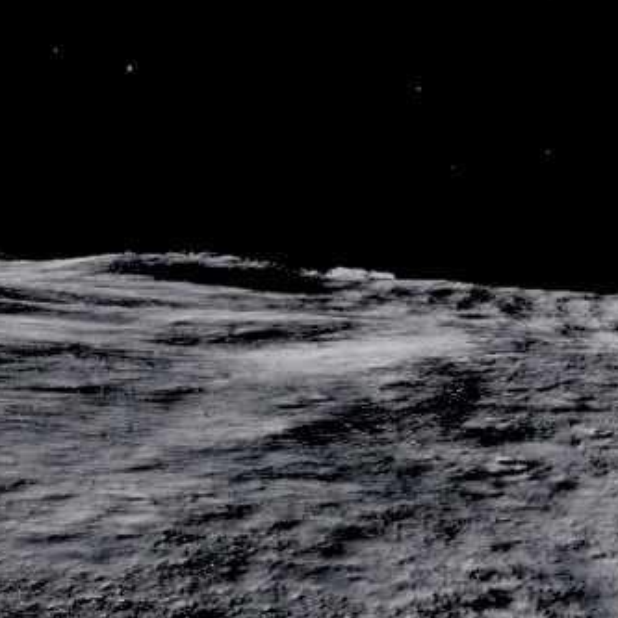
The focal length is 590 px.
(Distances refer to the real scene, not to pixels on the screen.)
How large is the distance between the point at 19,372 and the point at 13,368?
1.98ft

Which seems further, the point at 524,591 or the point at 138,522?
the point at 138,522

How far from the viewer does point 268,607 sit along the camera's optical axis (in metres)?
8.42

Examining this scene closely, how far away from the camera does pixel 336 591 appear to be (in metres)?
9.10

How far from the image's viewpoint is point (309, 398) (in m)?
23.0

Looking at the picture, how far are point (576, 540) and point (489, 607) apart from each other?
419cm

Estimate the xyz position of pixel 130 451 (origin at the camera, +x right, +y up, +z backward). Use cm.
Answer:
(-414, -341, -1515)

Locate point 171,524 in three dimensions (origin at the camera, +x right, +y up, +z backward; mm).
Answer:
(-2271, -3703, -10910)

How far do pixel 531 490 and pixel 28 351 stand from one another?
20.9 meters

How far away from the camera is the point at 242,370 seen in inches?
1102

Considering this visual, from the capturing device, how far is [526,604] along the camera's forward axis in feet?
30.2

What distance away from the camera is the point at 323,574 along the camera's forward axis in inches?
379

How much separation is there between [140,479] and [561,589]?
8433mm

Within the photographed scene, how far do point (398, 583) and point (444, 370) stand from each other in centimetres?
2159

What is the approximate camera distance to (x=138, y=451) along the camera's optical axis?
15207 mm

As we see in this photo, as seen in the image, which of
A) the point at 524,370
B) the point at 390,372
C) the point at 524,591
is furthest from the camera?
the point at 524,370

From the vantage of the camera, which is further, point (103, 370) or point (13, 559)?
point (103, 370)

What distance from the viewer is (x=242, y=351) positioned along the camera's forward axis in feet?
121

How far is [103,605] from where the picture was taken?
8056mm

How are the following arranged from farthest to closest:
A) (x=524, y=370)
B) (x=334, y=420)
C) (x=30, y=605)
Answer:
(x=524, y=370), (x=334, y=420), (x=30, y=605)

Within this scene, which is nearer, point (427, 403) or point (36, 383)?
point (36, 383)

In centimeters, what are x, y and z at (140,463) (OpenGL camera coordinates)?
(-372, -349, -1438)

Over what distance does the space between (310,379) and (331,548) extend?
15756 millimetres
